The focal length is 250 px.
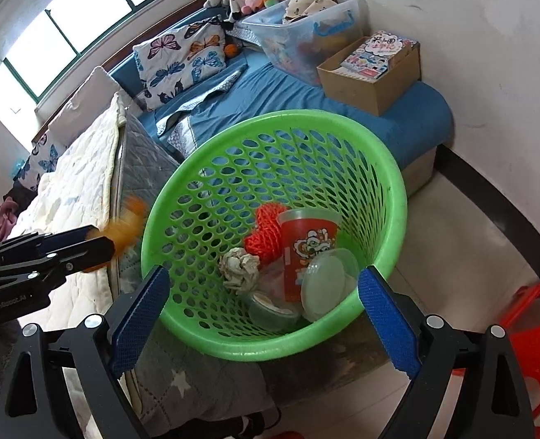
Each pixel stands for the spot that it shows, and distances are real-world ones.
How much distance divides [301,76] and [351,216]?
2.122ft

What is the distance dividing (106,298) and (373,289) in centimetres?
22.5

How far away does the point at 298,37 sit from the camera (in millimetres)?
608

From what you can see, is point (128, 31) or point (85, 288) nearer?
point (85, 288)

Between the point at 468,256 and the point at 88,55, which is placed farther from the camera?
the point at 88,55

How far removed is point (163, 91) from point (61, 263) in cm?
148.5

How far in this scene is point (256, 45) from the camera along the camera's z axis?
3.464 feet

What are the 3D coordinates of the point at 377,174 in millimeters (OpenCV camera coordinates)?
(97, -39, 213)

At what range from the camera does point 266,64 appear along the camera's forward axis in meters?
1.000

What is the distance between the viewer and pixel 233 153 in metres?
0.329

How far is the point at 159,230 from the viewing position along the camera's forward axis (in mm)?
278

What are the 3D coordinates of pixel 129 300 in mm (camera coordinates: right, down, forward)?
(-54, 32, 84)

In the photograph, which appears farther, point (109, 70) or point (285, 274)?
point (109, 70)

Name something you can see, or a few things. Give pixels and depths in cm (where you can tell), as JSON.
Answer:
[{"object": "red cup", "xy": [305, 245], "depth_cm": 30.7}, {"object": "peel", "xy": [125, 227]}, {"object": "clear yogurt tub", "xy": [325, 284]}]

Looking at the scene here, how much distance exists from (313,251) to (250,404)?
25.6 centimetres

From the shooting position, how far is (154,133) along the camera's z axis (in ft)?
3.707

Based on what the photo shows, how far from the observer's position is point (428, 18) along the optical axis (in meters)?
0.408

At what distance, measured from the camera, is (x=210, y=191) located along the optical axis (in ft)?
1.112
